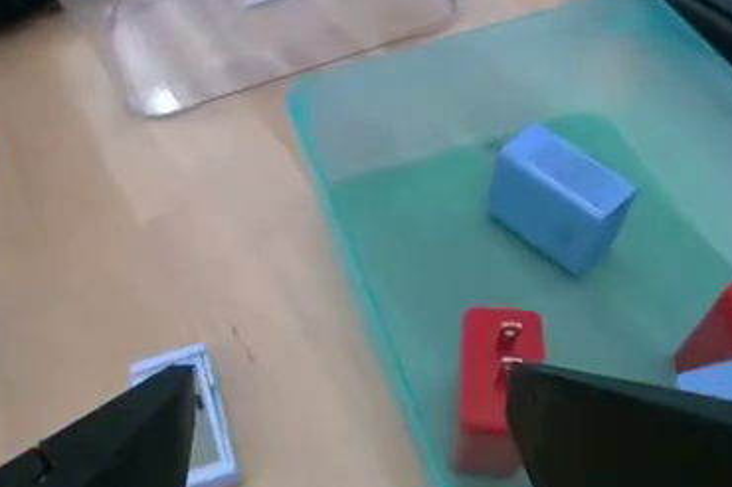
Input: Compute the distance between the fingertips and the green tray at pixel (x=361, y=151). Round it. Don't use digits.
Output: Ten inches
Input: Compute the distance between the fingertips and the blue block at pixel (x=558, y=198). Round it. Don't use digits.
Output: Eight inches
